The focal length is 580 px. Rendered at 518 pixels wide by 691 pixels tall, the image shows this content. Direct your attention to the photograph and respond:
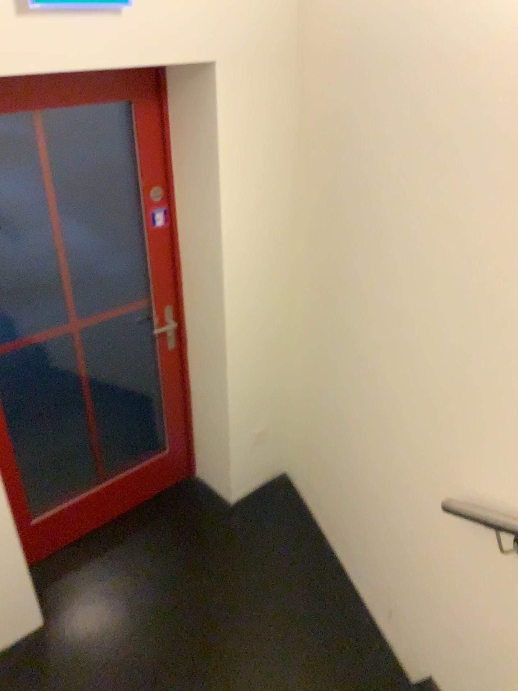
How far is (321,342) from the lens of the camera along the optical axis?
254 centimetres

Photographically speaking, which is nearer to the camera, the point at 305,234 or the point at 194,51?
the point at 194,51

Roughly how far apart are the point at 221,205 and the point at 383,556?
1.52m

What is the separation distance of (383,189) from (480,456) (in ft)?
2.81

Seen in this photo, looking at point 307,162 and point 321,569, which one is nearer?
point 307,162

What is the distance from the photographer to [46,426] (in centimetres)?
341

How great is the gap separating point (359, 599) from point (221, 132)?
2029mm

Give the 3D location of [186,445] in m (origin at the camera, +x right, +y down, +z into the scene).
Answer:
(-0.39, 0.58, 3.16)

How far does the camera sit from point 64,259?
11.7 feet

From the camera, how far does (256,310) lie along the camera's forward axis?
269 centimetres

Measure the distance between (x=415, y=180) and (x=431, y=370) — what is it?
0.55 m

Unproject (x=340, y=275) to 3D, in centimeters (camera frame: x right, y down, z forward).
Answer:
(31, -24, 222)

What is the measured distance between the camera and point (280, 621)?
8.08 feet

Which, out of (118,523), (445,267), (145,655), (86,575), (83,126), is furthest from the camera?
(83,126)

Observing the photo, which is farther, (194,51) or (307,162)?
(307,162)

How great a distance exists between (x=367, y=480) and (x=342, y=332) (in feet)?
1.95

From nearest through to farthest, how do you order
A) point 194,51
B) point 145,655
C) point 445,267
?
point 445,267 < point 194,51 < point 145,655

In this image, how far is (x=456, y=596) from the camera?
1813 mm

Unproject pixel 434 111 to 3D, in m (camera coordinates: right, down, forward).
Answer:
(0.46, -0.60, 1.52)

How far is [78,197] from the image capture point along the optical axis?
3377mm

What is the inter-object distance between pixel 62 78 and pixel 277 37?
799 millimetres

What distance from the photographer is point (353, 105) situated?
191 centimetres

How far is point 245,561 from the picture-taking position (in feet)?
9.01
